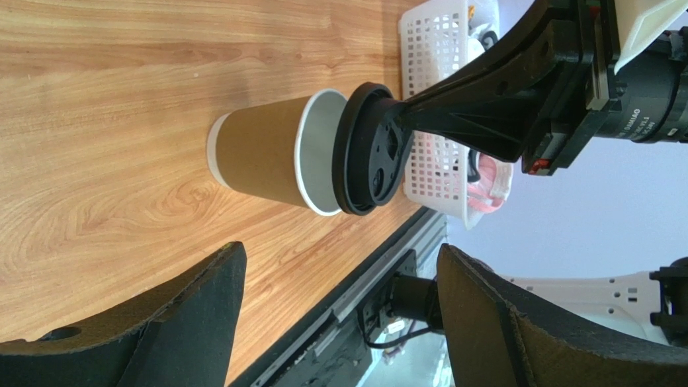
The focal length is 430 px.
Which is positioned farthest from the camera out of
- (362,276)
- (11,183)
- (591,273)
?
(591,273)

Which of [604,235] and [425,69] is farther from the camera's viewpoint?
[604,235]

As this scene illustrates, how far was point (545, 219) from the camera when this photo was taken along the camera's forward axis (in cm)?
81.2

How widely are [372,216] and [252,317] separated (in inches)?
9.93

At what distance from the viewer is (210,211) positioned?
0.33 m

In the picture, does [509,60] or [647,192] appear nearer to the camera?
[509,60]

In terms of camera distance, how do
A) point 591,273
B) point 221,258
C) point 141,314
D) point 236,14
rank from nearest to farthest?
point 141,314
point 221,258
point 236,14
point 591,273

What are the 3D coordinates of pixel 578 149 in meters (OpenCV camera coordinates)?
(0.130, -0.024, 0.237)

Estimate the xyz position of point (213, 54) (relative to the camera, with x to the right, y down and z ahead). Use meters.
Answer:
(-0.098, -0.104, 0.322)

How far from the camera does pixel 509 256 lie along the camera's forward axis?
34.03 inches

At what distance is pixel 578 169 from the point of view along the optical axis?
763 mm

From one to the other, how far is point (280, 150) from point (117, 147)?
0.10m

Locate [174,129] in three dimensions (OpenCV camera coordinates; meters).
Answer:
(-0.117, -0.044, 0.296)

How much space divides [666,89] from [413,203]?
20.81 inches

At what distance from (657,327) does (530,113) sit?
301mm

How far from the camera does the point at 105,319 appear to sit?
0.265 ft

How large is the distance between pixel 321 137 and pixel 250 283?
0.16 m

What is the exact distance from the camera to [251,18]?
35.6 centimetres

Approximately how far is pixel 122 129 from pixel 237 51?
12.2 cm

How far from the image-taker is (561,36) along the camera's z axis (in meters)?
0.20

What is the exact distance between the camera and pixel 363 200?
27.2 centimetres

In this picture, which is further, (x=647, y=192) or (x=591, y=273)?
(x=591, y=273)

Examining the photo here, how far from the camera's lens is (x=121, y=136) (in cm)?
26.2
